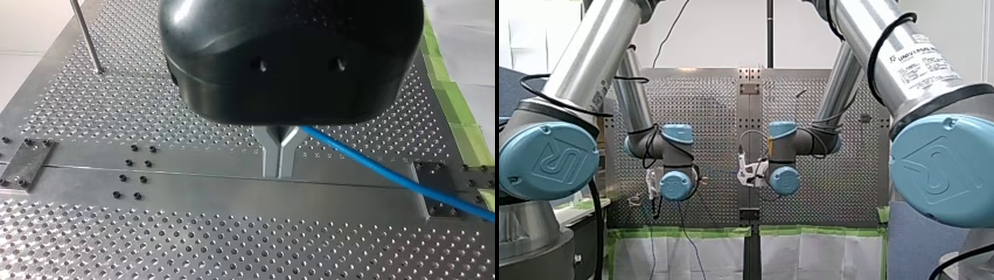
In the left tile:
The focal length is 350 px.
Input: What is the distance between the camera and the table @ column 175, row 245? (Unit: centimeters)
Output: The depth is 46.9 cm.
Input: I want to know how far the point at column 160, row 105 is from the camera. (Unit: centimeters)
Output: 64.4 cm.
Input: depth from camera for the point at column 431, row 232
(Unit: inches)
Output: 19.2 in, roughly.
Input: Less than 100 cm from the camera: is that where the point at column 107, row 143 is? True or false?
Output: true
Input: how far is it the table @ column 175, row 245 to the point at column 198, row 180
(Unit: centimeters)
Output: Close to 10.8 cm.
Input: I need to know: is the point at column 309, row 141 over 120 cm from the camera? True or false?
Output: false
